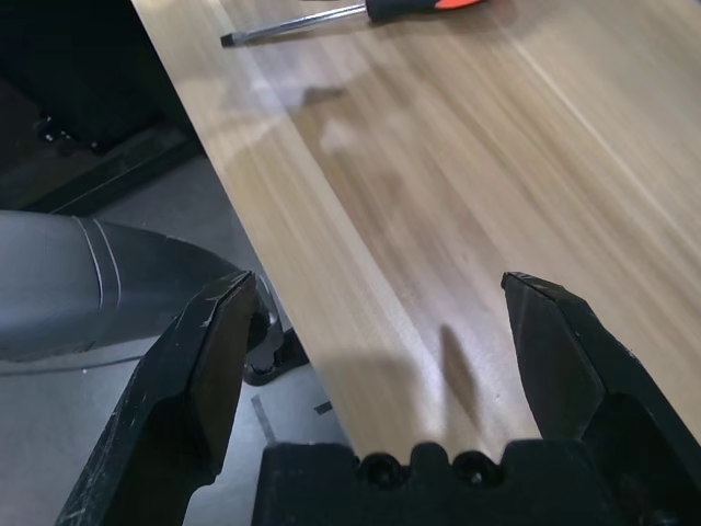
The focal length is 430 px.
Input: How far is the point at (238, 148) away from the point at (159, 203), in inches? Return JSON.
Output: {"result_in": 29.2}
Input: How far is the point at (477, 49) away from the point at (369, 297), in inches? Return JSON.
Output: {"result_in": 6.2}
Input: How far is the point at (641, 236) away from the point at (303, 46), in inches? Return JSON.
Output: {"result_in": 8.5}
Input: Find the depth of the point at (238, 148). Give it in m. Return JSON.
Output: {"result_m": 0.252}
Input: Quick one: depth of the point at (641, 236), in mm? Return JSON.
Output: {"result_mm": 207}
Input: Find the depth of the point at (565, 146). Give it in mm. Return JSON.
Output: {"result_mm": 226}
